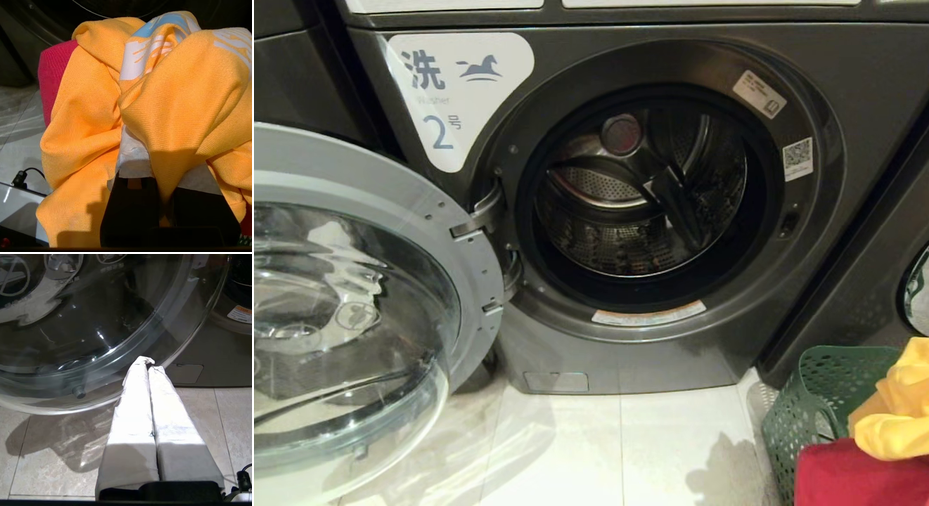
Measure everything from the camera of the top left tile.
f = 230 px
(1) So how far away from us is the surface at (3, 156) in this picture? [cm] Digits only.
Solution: 88.9
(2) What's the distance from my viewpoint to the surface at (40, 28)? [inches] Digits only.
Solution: 26.2
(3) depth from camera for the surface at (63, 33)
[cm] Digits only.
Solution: 67.3
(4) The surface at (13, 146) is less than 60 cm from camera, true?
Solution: nope
